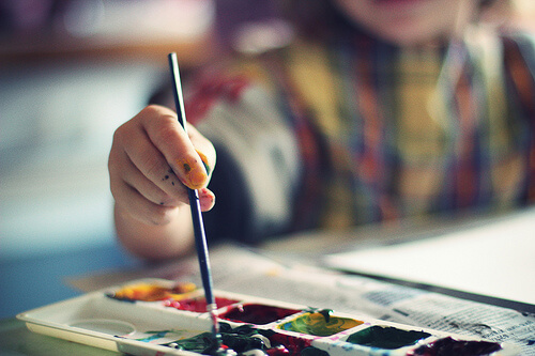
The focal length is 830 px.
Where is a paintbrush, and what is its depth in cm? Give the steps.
Pixel: (196, 206)
Edge pixels: (172, 52), (217, 345)
Size in the image = sqrt((217 - 172)^2 + (345 - 52)^2) = 296 px
Actual size ≈ 14.5 cm
Depth = focal length * actual size / size in the image = 830 * 14.5 / 296 = 40.7 cm
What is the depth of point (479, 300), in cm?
47.1
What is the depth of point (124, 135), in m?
0.436
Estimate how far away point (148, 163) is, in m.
0.416
